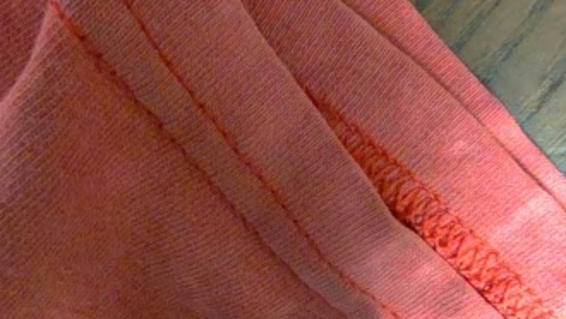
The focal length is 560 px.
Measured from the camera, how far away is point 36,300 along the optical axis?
0.298ft

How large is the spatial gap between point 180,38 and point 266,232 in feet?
0.11

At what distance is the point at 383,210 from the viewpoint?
8.6 centimetres

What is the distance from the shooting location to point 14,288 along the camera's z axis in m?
0.09

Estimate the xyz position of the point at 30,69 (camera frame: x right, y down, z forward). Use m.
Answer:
(-0.037, -0.013, 0.083)

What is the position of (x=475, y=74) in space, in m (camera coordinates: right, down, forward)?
(0.029, -0.013, 0.084)

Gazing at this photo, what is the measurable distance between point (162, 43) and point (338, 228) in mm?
39

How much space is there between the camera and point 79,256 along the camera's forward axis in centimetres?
9.0

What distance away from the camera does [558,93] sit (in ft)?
0.28

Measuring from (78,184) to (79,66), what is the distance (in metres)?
0.02

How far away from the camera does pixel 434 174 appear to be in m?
0.09

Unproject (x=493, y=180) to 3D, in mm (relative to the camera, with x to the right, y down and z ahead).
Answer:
(32, 3, 85)

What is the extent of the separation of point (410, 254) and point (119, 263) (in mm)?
47

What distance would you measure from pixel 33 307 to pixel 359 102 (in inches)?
2.45

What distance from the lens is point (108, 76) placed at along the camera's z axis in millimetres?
83

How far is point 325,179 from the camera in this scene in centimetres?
8.5

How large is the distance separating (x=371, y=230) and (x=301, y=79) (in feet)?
0.09

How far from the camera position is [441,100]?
0.08 meters
